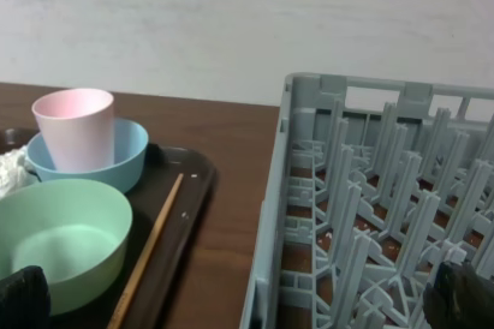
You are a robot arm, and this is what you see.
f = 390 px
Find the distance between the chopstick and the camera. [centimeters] 26.5 cm
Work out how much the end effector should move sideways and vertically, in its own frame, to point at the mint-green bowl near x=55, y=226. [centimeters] 15.5 cm left, 12.5 cm down
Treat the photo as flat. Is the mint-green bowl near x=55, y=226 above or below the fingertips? above
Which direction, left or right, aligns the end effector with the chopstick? left
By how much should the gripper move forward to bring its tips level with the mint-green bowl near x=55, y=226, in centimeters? 21.1 cm
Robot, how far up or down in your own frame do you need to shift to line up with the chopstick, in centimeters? 14.4 cm down
